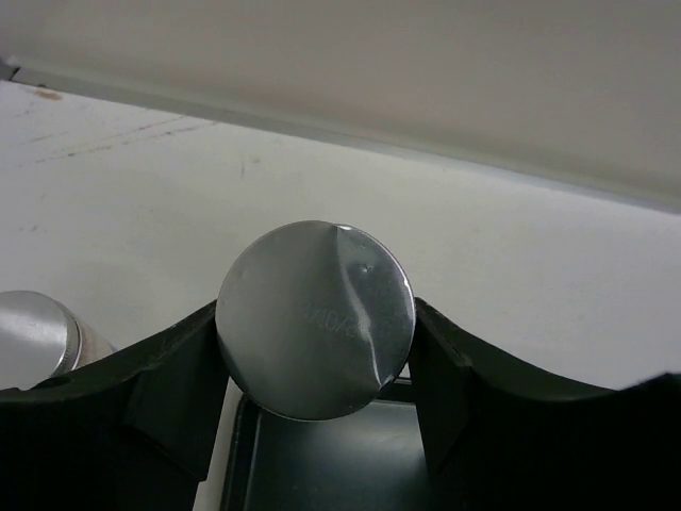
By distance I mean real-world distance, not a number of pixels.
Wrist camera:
Question: How far does the spot at (391, 228) sit from the spot at (389, 466)? Tell me briefly.
Answer: Approximately 22.3 centimetres.

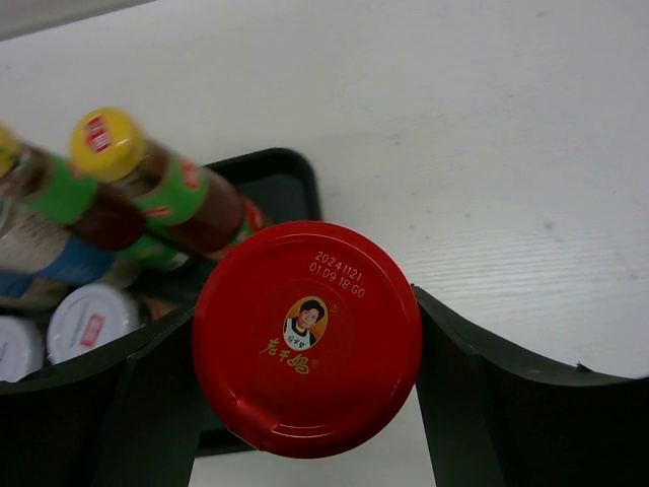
Question: How far does the spot at (23, 268) sit from the spot at (547, 279)? Tell me briefly.
Answer: Approximately 38.2 centimetres.

